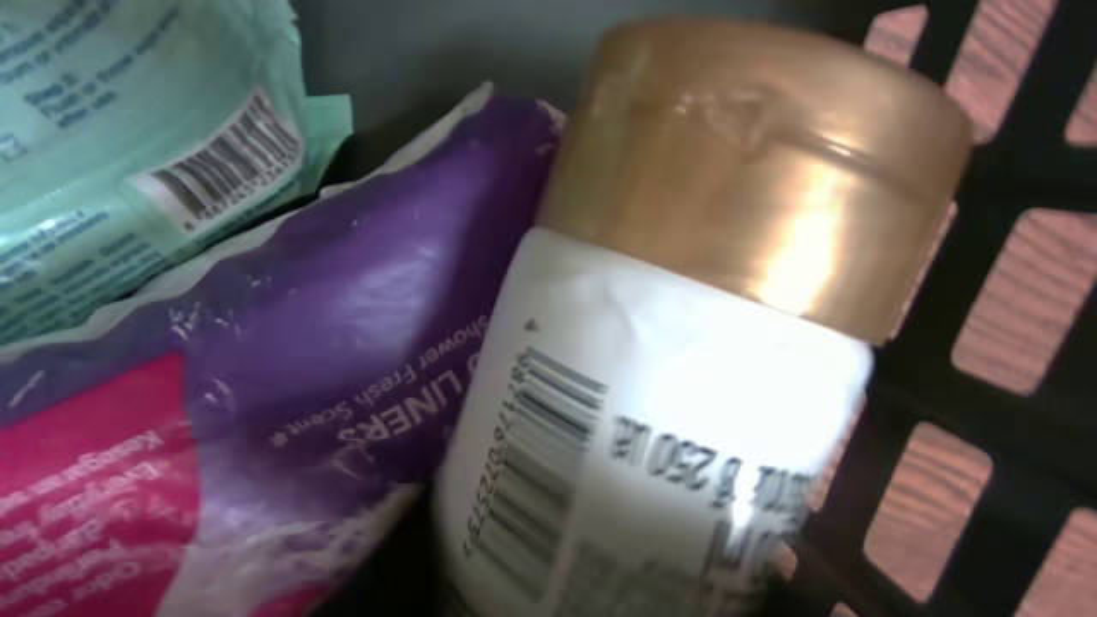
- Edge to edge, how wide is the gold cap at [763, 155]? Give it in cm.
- ~2.8 cm
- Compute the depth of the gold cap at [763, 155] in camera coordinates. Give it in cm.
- ~5.7 cm
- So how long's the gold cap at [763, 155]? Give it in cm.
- ~4.5 cm
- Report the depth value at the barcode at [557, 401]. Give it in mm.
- ~63 mm
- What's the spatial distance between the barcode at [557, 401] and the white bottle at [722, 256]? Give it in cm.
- ~2.4 cm
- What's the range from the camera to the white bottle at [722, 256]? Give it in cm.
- ~5.9 cm
